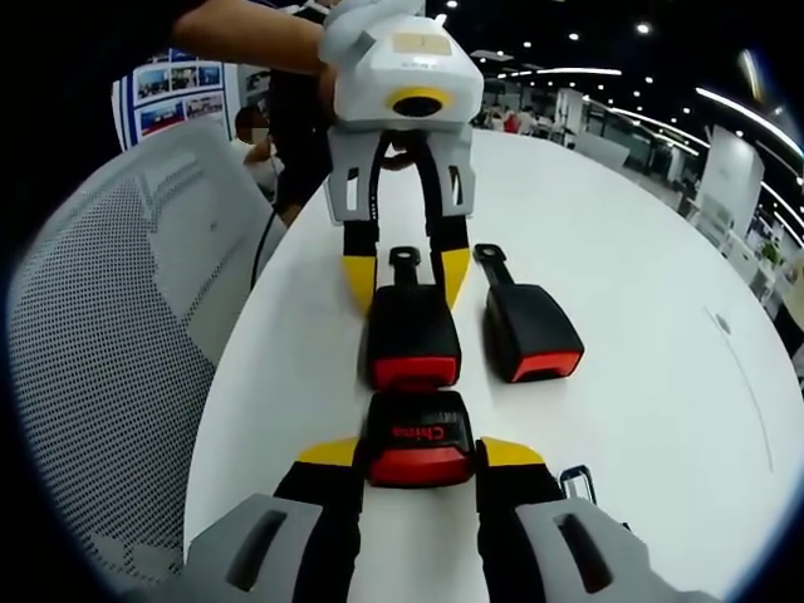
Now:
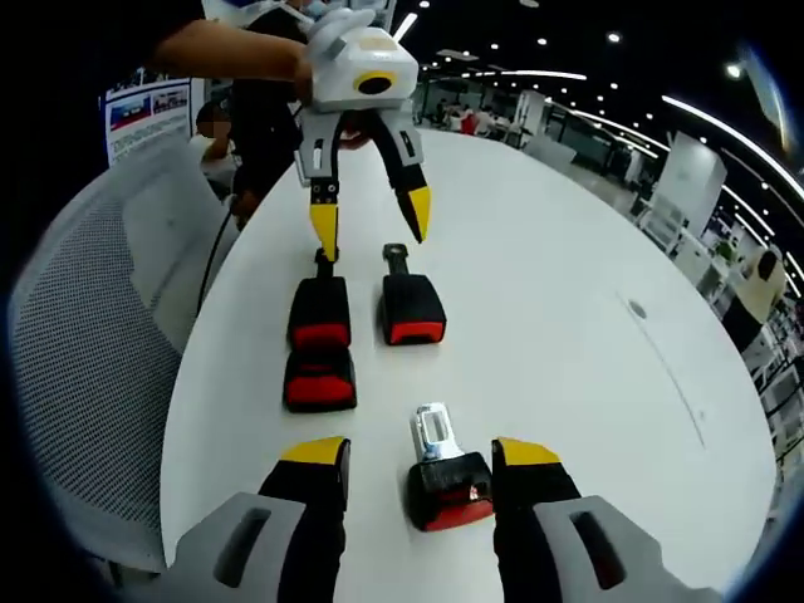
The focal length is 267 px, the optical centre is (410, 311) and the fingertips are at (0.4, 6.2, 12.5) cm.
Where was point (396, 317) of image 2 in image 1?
[520, 347]
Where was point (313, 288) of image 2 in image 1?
[394, 301]
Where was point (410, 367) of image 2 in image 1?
[535, 411]
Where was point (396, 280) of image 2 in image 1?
[506, 294]
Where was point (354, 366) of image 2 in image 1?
[469, 417]
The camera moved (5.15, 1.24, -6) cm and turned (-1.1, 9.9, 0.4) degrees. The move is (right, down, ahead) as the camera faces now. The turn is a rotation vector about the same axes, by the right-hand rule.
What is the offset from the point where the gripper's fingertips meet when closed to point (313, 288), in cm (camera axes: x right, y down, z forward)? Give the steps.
In image 1: (394, 301)
Lens distortion: too large to triangulate
Depth: about 22.6 cm
Right of the camera: about -8.7 cm
Down from the camera: about -2.1 cm
Offset = (right, down, depth) - fingertips = (-8.7, -2.1, 22.6) - (0.4, 6.2, 12.5) = (-9.1, -8.3, 10.1) cm
If I closed now, would that point be between the fingertips? no
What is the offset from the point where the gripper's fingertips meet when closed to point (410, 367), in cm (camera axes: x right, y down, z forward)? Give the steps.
In image 1: (535, 411)
Lens distortion: too large to triangulate
Depth: about 21.7 cm
Right of the camera = (x - centre x) * depth / focal length = (410 - 410) * 21.7 / 267 = 0.0 cm
Down from the camera = (y - centre y) * depth / focal length = (367 - 311) * 21.7 / 267 = 4.6 cm
Offset = (right, down, depth) - fingertips = (0.0, 4.6, 21.7) - (0.4, 6.2, 12.5) = (-0.4, -1.6, 9.2) cm
If I closed now, would that point be between the fingertips? no
